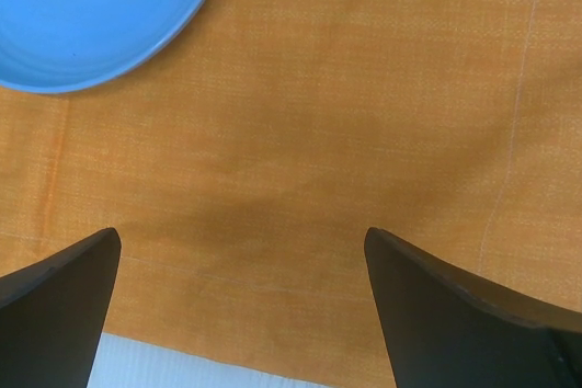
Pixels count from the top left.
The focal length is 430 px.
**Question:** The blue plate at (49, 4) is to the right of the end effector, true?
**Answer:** No

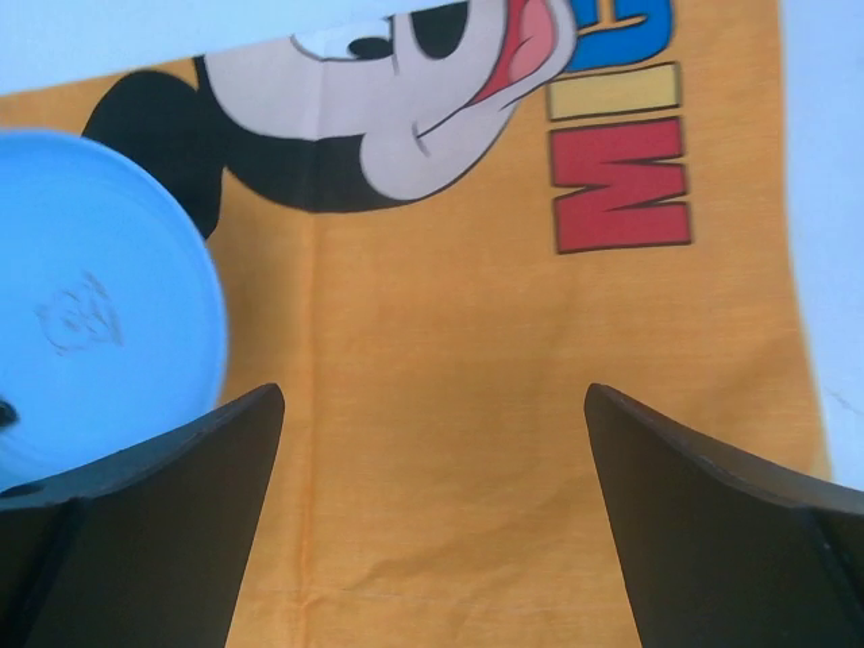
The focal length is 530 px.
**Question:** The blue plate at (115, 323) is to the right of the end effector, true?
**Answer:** No

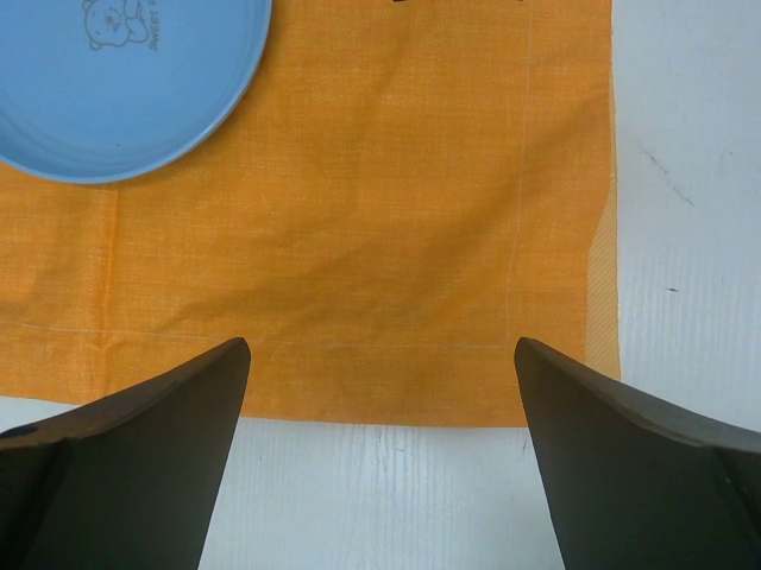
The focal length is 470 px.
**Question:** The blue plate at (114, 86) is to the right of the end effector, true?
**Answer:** No

